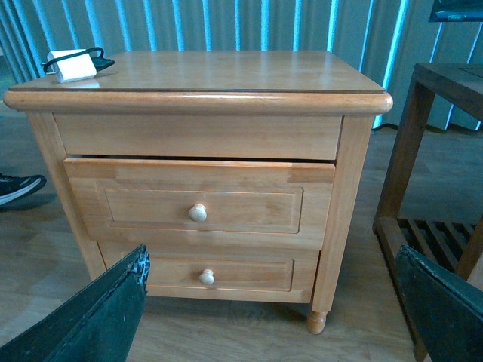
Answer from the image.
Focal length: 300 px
To open up space between the gripper and the round pale knob located at (197, 214), which way should the gripper move sideways?
Right
From the round pale knob located at (197, 214), in which camera directions and by how much does the drawer located at (253, 204) lie? Left/right, up/down, forward/back please. (in cm)
Right by 8 centimeters / up by 2 centimeters / back by 0 centimeters
